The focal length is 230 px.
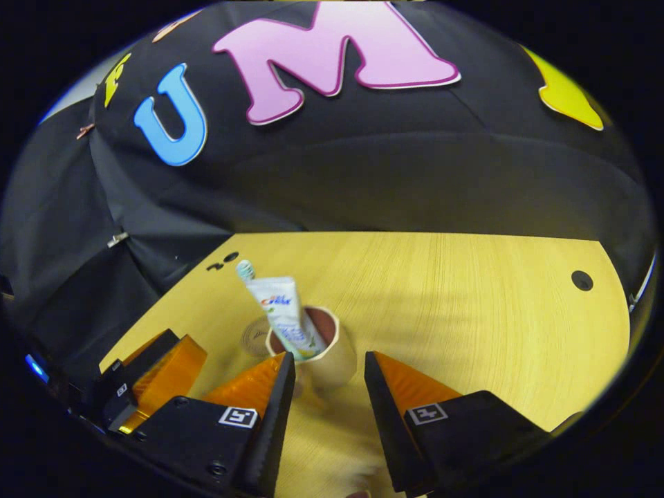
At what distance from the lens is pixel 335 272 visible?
0.405 m

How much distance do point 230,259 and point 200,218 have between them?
247 millimetres

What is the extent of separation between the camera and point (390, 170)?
347 millimetres

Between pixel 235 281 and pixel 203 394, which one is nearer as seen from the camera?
pixel 203 394

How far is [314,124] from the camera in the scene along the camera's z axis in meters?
0.321

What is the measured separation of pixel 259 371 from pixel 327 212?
1.380 ft

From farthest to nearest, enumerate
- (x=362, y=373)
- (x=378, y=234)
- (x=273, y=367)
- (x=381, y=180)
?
1. (x=378, y=234)
2. (x=381, y=180)
3. (x=362, y=373)
4. (x=273, y=367)

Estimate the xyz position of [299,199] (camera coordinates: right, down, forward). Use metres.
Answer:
(-0.072, -0.128, 0.488)

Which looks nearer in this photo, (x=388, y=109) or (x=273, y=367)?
(x=273, y=367)

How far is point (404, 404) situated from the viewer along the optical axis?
73mm

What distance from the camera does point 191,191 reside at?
0.583m

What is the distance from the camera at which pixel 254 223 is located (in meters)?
0.648

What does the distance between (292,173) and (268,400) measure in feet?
1.430

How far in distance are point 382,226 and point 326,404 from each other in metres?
0.385

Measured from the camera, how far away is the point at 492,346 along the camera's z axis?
183 millimetres

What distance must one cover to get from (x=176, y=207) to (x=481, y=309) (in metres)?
0.923

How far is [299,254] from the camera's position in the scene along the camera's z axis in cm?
50.2

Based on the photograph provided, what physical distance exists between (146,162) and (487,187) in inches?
37.67

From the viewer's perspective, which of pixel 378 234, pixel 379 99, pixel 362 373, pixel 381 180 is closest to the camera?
pixel 362 373

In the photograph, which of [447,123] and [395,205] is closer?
[447,123]

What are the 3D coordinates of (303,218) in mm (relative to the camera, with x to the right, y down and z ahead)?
(-69, -85, 542)

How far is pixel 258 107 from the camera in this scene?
0.311 metres

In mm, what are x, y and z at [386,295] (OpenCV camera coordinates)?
(83, 79, 318)
